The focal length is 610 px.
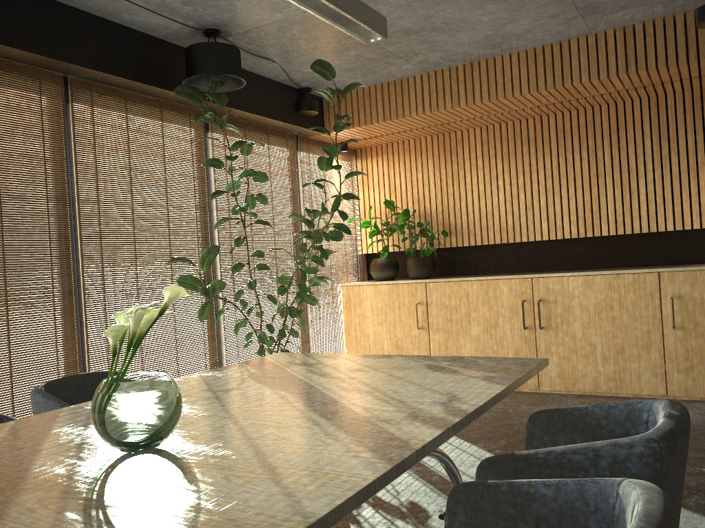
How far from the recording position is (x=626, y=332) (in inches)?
239

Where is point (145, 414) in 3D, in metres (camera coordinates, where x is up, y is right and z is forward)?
(-0.48, -0.66, 1.95)

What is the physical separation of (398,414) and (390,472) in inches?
24.0

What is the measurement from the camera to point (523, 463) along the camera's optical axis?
1.97m

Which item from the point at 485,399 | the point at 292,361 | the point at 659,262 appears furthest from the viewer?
the point at 659,262

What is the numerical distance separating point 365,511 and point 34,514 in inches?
98.7

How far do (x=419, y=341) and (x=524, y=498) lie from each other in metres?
5.56

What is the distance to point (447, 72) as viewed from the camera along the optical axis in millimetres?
6381

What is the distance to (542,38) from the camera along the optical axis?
5705 millimetres

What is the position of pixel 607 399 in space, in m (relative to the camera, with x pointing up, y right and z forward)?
(-1.35, 2.54, 6.07)

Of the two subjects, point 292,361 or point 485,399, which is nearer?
point 485,399

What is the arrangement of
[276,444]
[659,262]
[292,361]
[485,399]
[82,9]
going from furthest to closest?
[659,262]
[82,9]
[292,361]
[485,399]
[276,444]

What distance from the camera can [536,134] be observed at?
277 inches

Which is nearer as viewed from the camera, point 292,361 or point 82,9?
point 292,361

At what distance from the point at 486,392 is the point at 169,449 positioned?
4.21 ft

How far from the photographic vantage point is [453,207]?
24.9 feet

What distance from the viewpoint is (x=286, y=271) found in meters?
6.80

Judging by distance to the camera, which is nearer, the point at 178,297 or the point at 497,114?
the point at 178,297

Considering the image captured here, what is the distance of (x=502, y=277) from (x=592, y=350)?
3.89 ft

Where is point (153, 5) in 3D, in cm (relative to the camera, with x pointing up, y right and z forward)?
(190, -146, 447)

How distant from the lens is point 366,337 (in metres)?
7.60

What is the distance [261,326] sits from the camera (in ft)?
19.2

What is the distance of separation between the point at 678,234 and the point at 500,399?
16.3 ft
